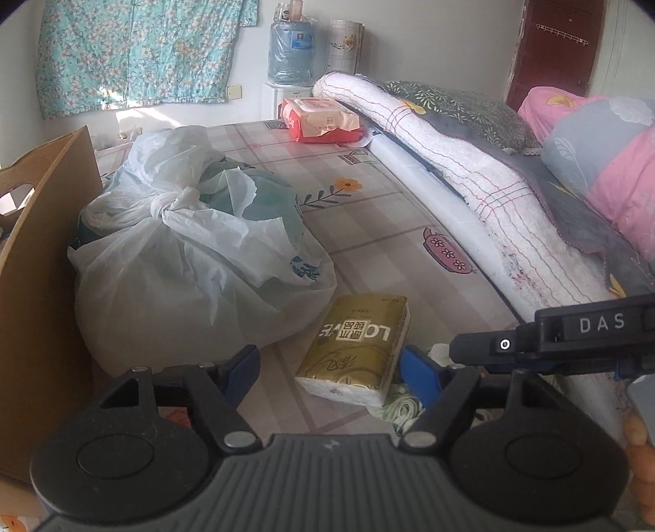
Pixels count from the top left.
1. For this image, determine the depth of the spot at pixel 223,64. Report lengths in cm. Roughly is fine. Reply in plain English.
Around 137 centimetres.
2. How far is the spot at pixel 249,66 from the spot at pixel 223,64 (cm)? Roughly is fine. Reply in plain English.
16 centimetres or so.
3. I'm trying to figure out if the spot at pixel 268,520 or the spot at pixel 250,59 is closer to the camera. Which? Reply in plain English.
The nearer one is the spot at pixel 268,520.
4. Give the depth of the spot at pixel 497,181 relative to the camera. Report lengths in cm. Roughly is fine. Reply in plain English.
32 centimetres from the camera.
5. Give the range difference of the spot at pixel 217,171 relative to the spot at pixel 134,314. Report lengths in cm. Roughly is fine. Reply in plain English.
About 6 centimetres further away.
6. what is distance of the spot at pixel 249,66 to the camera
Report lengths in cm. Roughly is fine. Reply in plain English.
It's about 146 centimetres away.
